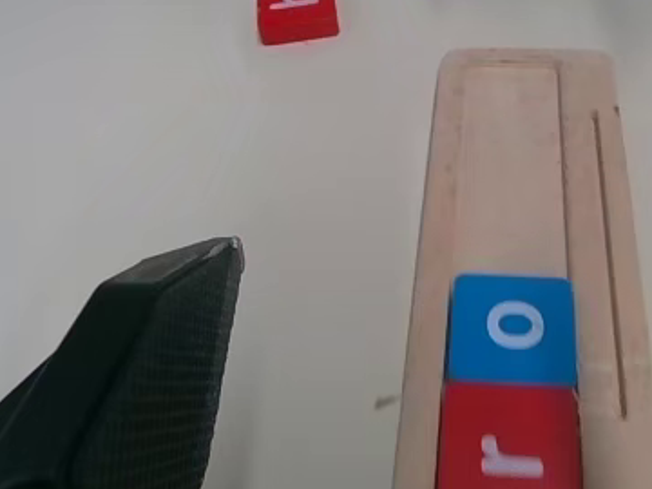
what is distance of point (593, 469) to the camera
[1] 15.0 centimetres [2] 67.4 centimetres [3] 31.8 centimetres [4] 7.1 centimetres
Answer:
[1] 15.0 centimetres
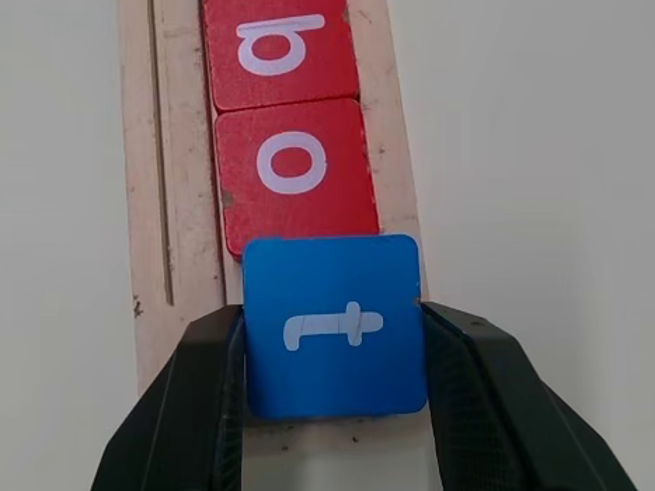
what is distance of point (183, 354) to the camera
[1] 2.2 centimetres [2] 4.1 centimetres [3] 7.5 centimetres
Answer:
[3] 7.5 centimetres
